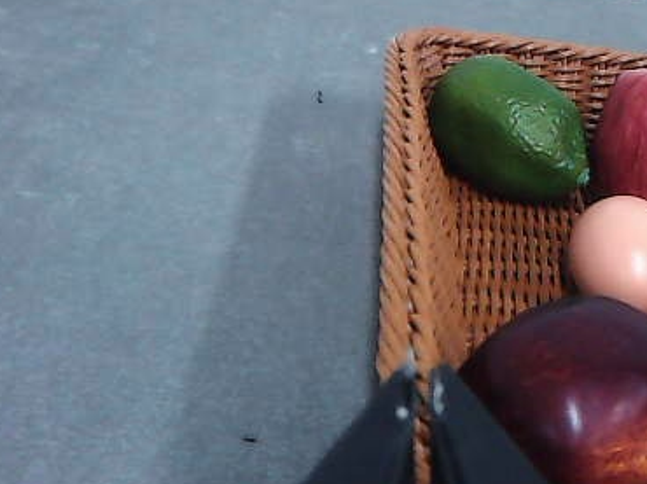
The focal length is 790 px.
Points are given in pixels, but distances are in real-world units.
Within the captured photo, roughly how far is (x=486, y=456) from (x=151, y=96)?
0.38 meters

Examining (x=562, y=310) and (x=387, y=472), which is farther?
(x=562, y=310)

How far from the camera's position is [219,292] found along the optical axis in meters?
0.32

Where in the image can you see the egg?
(626, 250)

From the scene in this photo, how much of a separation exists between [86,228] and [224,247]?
0.186 ft

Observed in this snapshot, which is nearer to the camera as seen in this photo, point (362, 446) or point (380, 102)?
point (362, 446)

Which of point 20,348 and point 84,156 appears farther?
point 84,156

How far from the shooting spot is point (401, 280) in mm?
229

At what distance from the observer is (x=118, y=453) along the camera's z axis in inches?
10.10

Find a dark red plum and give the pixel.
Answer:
[595, 397]

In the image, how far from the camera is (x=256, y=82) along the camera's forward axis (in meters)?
0.47

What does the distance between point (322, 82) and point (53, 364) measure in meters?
0.25

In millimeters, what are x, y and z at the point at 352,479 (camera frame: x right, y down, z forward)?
(3, 27, 92)

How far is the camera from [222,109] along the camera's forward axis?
440mm

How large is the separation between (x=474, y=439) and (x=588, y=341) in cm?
11.8

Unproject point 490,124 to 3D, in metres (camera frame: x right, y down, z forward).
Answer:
(0.074, -0.052, 0.344)

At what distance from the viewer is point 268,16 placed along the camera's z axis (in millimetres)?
558

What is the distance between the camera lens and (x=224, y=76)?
473 mm

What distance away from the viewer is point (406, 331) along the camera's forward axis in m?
0.21

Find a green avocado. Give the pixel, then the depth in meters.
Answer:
(511, 124), 0.340 meters
